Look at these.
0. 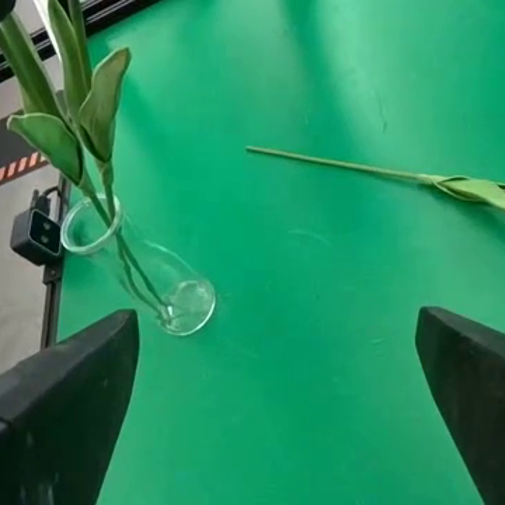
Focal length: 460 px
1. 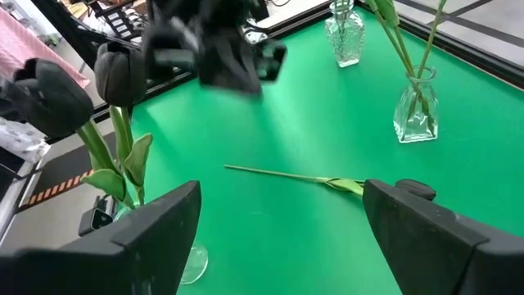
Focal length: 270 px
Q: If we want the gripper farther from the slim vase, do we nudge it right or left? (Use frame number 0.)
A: right
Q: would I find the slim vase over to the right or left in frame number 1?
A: right
